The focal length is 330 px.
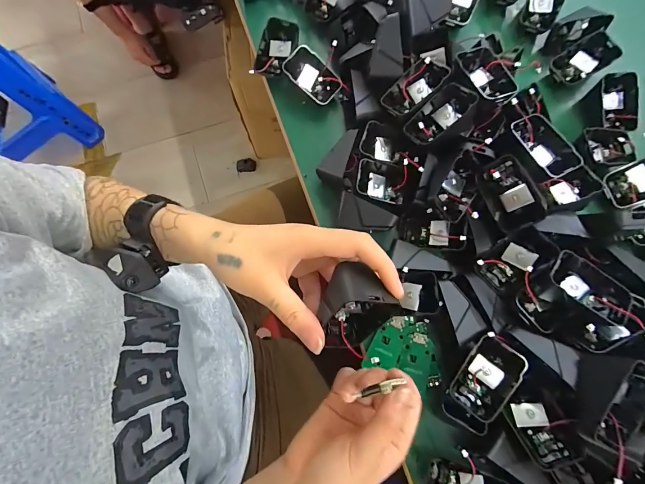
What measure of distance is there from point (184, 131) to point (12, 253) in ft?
3.816

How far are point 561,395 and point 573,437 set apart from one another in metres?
0.032

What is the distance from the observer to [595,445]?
0.268 meters

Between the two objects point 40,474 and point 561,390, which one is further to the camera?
point 561,390

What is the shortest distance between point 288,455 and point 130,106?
4.687 ft

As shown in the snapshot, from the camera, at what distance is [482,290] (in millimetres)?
329

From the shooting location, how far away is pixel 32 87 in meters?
0.999

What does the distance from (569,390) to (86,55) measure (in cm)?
177.8

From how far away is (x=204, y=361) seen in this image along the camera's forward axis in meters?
0.375

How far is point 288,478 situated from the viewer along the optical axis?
25.4cm

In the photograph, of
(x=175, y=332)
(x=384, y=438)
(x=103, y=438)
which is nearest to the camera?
(x=103, y=438)

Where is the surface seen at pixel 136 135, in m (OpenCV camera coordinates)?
(-0.709, -0.403, 1.244)

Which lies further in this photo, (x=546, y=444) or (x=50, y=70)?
(x=50, y=70)

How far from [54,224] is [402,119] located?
340 mm

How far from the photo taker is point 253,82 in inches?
32.33

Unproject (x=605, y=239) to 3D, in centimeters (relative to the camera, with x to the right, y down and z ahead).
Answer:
(28.4, -0.2, 32.7)

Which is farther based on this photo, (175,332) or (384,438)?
(175,332)

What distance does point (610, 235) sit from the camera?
32.1cm

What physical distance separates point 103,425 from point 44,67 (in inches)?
63.27

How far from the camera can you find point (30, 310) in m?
0.188

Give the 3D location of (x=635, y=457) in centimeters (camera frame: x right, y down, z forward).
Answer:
(24.2, 16.6, 25.2)

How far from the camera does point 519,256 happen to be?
33.8 cm

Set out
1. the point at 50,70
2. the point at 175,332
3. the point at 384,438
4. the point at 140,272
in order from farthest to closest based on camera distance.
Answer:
the point at 50,70 > the point at 175,332 > the point at 140,272 > the point at 384,438
